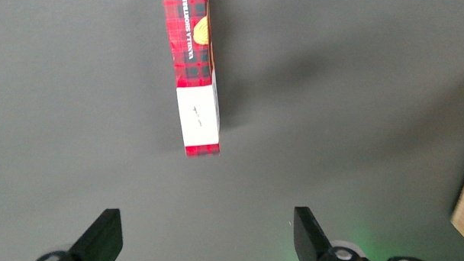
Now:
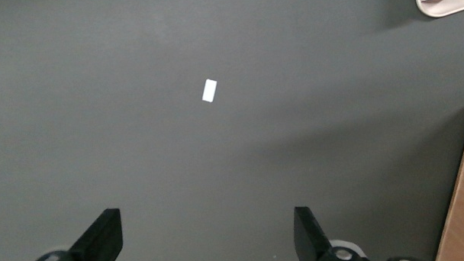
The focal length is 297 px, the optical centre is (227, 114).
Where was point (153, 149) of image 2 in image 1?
[137, 132]
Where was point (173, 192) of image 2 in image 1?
[169, 176]
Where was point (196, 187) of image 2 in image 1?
[195, 167]
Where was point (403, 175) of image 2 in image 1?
[427, 127]
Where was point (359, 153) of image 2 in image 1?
[380, 109]
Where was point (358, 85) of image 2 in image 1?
[382, 28]
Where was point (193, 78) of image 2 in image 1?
hidden
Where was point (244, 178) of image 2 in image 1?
[249, 152]
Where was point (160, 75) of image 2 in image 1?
[131, 42]
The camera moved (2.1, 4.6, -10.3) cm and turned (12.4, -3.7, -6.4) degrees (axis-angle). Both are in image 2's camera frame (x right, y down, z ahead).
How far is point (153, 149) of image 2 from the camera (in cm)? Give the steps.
Match in image 1: (137, 132)
Lens distortion: small
With the camera's turn undone = (137, 132) rotated by (-12.4, 3.7, 6.4) degrees = (150, 188)
Disparity in y = 188 - 149 = 39 px
Pixels from centre = 188 - 114 = 74 px
Depth = (focal length · move down - pixels from centre · move ahead) / disparity = (297 · 4.6 - 74 · (-10.3)) / 39 = (1366.2 - (-762.2)) / 39 = 2128.4 / 39 = 54.6 cm
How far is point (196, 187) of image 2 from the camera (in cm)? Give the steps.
Match in image 1: (195, 167)
Lens distortion: small
With the camera's turn undone = (195, 167) rotated by (-12.4, 3.7, 6.4) degrees = (203, 233)
Disparity in y = 233 - 187 = 46 px
Pixels from centre = 233 - 114 = 119 px
Depth = (focal length · move down - pixels from centre · move ahead) / disparity = (297 · 4.6 - 119 · (-10.3)) / 46 = (1366.2 - (-1225.7)) / 46 = 2591.9 / 46 = 56.3 cm
